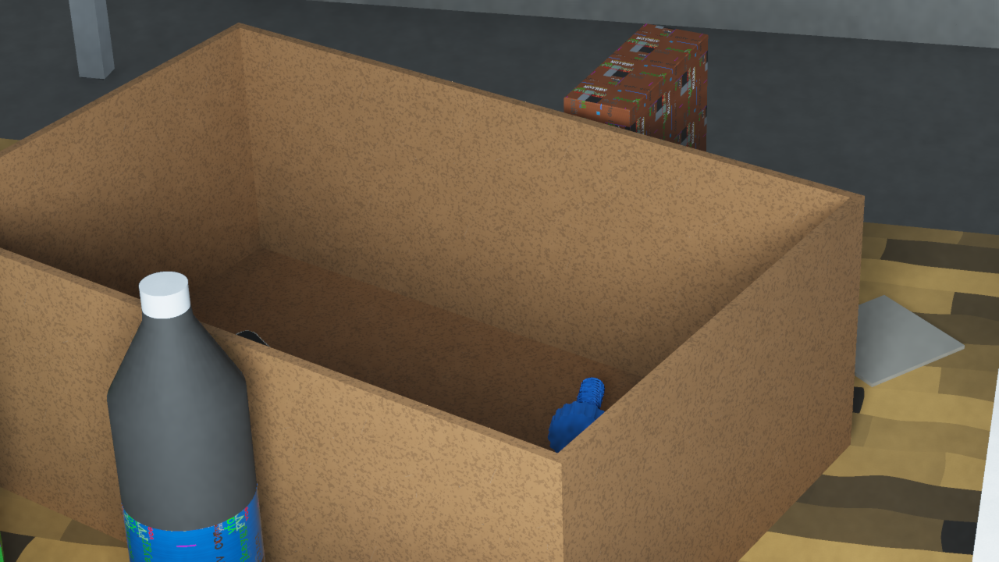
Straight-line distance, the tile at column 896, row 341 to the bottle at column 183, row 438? about 2.3 ft
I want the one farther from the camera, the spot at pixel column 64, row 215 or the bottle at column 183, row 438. the spot at pixel column 64, row 215
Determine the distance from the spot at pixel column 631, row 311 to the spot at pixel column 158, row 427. about 1.8 ft
